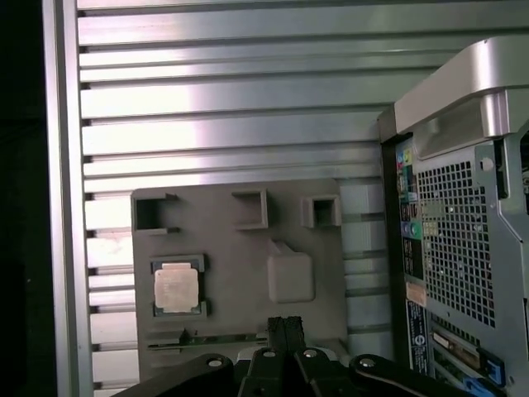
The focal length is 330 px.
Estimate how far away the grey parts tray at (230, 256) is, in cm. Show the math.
Physical span ≈ 21.7 cm
Opposite edges: (135, 284), (343, 272)
Span in pixels = √((343 - 135)² + (284 - 272)²) = 208 px
Depth = focal length · physical span / span in pixels = 330 · 21.7 / 208 = 34.4 cm
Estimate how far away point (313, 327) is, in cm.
34.1
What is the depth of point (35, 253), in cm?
116.2
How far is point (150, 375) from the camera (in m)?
0.333
